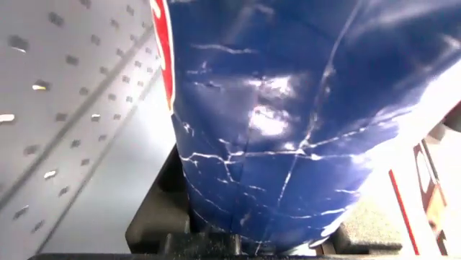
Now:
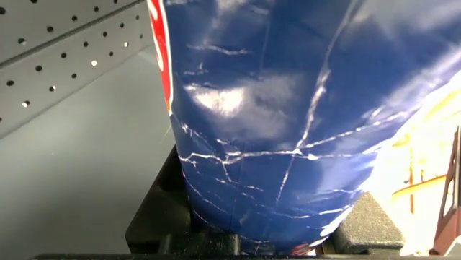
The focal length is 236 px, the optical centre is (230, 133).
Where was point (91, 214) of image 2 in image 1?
out of view
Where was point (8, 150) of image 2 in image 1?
out of view
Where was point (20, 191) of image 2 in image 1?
out of view
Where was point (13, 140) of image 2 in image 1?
out of view
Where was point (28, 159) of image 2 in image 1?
out of view
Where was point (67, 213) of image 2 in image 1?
out of view
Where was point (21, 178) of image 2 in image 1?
out of view
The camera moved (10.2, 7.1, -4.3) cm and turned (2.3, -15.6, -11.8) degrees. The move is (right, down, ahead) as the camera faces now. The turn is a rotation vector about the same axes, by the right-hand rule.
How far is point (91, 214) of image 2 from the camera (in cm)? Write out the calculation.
Same point in image 1: out of view, so can't triangulate
Depth by eye ≈ 17.0 cm
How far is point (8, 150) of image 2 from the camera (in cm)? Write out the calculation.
Same point in image 1: out of view, so can't triangulate
Depth by eye ≈ 18.5 cm
